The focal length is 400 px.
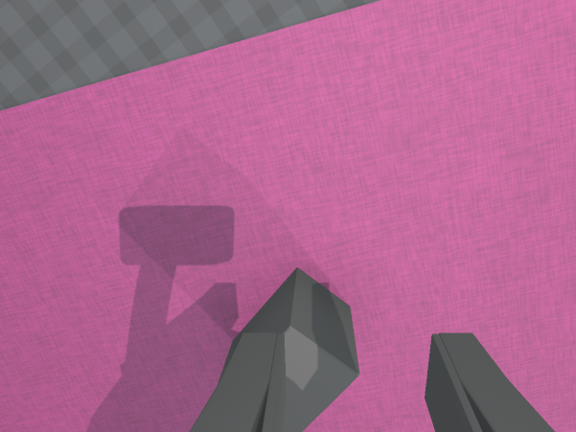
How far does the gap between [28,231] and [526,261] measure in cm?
31.2

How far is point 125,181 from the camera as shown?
9.78 inches

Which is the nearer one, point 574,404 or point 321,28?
point 321,28

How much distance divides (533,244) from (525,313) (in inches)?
1.94

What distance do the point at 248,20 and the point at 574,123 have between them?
19.2 cm

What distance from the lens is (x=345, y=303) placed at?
0.855 ft

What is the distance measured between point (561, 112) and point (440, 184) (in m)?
0.08

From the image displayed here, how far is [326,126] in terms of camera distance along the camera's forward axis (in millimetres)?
229

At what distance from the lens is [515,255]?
244 millimetres

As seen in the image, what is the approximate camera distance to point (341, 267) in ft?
0.84

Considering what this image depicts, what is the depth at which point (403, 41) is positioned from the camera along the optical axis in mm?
212

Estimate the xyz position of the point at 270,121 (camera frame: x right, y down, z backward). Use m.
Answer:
(-0.009, -0.054, -0.231)

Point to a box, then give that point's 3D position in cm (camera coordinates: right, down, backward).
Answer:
(308, 347), at (1.0, 6.3, -19.5)

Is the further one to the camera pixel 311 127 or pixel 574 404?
pixel 574 404

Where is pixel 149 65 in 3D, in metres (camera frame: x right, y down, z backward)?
(-0.075, -0.083, -0.228)

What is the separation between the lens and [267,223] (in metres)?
0.25

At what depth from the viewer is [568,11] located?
0.20m
